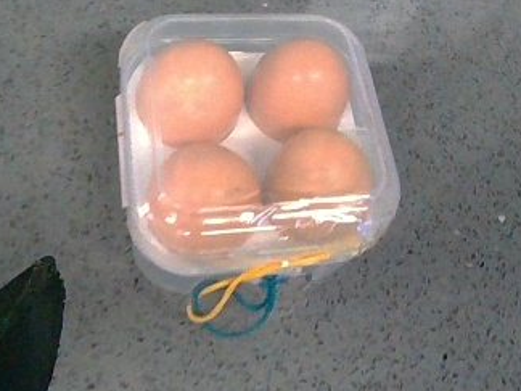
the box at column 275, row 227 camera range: 22.3 centimetres
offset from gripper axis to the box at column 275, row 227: 0.5 centimetres left, 6.6 centimetres down
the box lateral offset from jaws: 0.5 centimetres left
